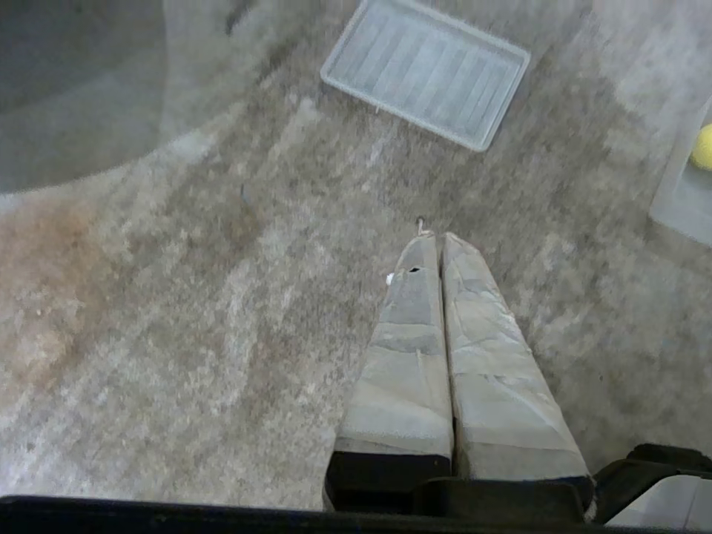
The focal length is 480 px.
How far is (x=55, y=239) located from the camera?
686mm

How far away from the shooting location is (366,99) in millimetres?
713

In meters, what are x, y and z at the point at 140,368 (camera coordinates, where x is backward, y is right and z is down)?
(-0.642, -0.277, 0.131)

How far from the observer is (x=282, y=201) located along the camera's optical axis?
26.95 inches

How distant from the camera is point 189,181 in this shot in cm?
69.7

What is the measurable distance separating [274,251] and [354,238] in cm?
11.1

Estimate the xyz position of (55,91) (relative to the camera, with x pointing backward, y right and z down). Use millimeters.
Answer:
(-738, -436, -256)

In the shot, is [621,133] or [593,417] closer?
[593,417]

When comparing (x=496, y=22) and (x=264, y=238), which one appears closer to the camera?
(x=264, y=238)

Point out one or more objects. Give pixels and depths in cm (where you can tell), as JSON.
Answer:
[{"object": "clear box", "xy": [689, 215]}, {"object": "ribbed lid", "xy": [428, 70], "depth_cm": 72.1}]

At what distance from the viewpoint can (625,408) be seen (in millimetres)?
605

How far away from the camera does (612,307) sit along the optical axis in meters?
0.634

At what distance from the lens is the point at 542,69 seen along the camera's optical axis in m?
0.718

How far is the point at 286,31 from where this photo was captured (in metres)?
0.747

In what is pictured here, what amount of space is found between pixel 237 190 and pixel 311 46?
0.828ft

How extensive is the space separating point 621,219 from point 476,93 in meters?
0.279

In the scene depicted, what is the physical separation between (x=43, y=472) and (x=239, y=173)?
0.453 meters
